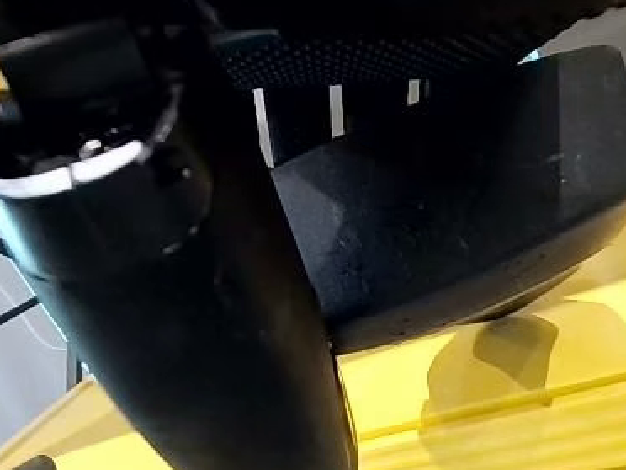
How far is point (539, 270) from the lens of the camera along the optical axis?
0.088m

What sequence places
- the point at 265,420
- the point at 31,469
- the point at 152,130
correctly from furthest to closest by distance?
the point at 31,469, the point at 265,420, the point at 152,130

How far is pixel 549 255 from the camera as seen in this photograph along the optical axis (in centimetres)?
8.7

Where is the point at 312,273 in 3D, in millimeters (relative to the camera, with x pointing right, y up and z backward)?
(0, -7, -93)

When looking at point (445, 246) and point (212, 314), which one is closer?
point (212, 314)

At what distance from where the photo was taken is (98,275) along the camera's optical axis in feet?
0.185

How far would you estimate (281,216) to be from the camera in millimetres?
72

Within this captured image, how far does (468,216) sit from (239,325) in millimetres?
45

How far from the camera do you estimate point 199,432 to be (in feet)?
0.238

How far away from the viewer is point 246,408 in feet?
0.237

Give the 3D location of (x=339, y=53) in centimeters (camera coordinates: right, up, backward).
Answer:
(0.3, 2.1, -6.1)

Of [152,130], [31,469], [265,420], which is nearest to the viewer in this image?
[152,130]

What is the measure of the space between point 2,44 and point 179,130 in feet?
0.065

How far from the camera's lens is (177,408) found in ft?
0.227

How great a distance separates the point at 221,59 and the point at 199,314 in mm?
30

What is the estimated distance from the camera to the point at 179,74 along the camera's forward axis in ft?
0.187

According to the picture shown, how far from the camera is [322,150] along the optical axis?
0.100 metres

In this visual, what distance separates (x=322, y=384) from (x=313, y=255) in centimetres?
2.5

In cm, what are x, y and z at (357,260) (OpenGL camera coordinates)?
(0.8, -0.4, -9.1)

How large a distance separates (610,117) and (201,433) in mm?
87

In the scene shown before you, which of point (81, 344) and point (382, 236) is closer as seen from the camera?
point (81, 344)

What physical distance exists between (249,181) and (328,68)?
1.7cm
